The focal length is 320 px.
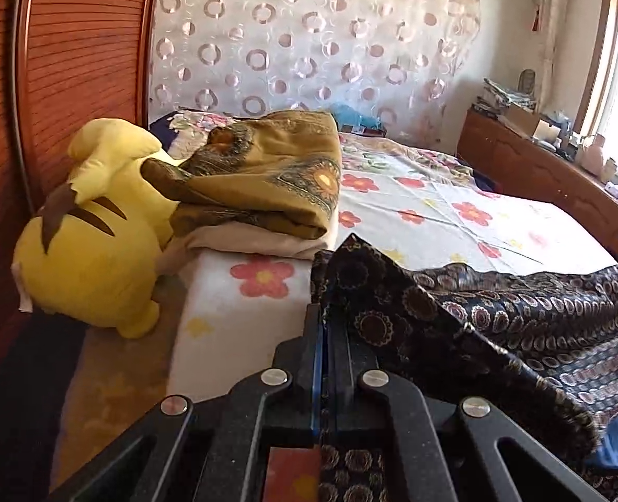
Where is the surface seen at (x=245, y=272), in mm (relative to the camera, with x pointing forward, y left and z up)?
(264, 52, -18)

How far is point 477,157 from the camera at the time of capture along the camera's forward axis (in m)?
1.995

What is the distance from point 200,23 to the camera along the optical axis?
5.133ft

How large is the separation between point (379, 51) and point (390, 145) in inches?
34.11

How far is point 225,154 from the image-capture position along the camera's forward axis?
1.159ft

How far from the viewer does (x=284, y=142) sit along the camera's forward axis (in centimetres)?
38.8

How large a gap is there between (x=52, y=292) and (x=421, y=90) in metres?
2.283

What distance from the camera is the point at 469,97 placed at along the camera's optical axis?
1.984 meters

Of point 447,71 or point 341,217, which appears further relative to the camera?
point 447,71

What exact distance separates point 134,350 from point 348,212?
374mm

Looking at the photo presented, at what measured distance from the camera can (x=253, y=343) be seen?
8.21 inches

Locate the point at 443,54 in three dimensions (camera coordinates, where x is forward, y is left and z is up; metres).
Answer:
(1.776, -0.910, 1.345)

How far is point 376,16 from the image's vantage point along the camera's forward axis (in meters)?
1.641

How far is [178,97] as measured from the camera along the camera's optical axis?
1842 mm

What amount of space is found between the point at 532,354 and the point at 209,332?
0.240 meters

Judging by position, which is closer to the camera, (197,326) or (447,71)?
(197,326)

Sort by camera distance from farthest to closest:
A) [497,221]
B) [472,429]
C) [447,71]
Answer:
[447,71], [497,221], [472,429]

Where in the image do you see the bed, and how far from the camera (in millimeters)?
(465,219), 405 millimeters
